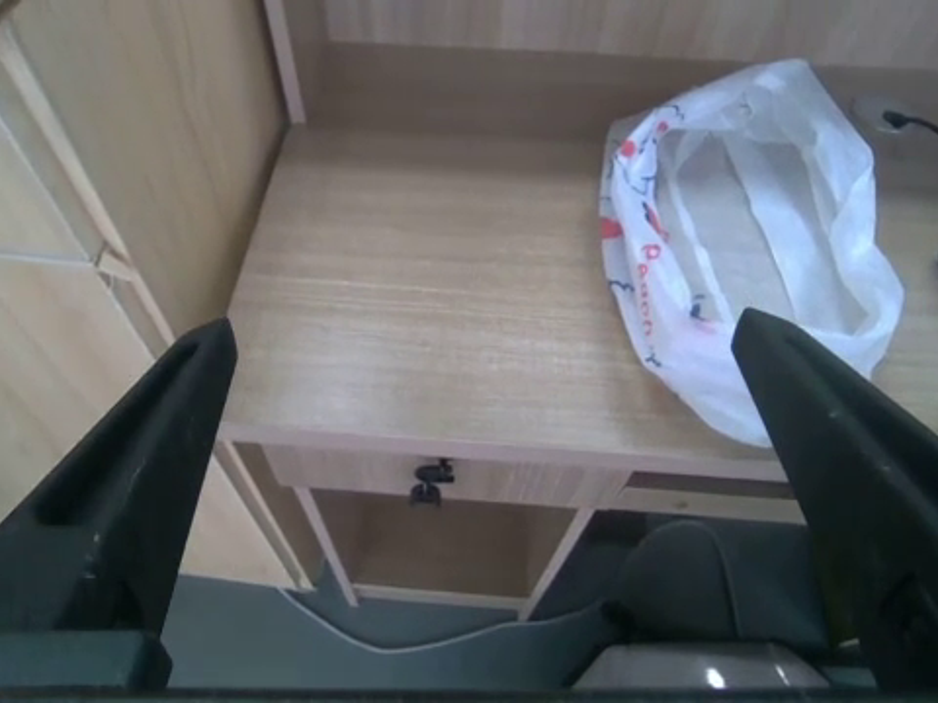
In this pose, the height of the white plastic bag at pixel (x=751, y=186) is 9 cm.
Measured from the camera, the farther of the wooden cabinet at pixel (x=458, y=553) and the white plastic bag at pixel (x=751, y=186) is the wooden cabinet.
